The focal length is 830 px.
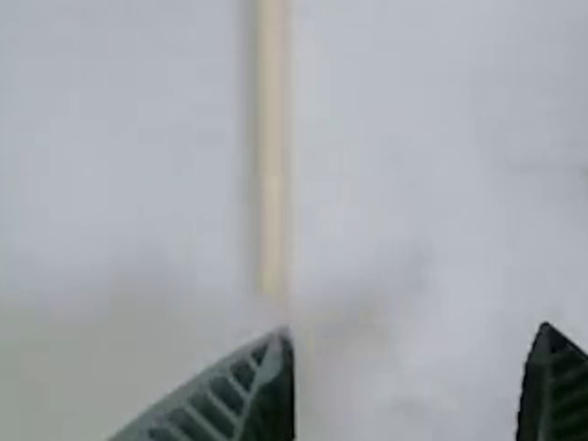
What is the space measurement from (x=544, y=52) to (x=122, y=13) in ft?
0.26

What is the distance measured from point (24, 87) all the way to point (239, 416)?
9.0 centimetres

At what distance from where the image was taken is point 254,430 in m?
0.11

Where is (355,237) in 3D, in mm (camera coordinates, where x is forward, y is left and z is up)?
(167, -12, -4)

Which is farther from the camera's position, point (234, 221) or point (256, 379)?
point (234, 221)

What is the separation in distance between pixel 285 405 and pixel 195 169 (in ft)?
0.20

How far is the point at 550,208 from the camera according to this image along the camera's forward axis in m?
0.16

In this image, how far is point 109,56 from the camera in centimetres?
16.3

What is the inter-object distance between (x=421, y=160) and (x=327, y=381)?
53 millimetres

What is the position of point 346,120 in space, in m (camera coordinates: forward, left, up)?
(0.159, -0.010, 0.019)

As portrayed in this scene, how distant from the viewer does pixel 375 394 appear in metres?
0.18

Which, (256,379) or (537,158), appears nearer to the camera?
(256,379)

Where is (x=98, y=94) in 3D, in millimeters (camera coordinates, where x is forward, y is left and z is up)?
(166, 38, 25)

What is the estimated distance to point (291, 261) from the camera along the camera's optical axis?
0.17 m

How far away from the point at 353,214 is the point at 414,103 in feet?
0.08

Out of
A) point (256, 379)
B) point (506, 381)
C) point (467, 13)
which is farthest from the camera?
point (506, 381)

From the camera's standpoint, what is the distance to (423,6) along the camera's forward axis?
0.15 metres

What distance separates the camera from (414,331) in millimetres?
172

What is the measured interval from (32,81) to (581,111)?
107 millimetres

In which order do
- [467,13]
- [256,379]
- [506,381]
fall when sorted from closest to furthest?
[256,379]
[467,13]
[506,381]

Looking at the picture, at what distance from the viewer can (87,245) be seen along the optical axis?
0.18 m

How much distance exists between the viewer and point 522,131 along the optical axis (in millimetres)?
154

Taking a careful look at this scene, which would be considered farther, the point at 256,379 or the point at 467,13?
the point at 467,13
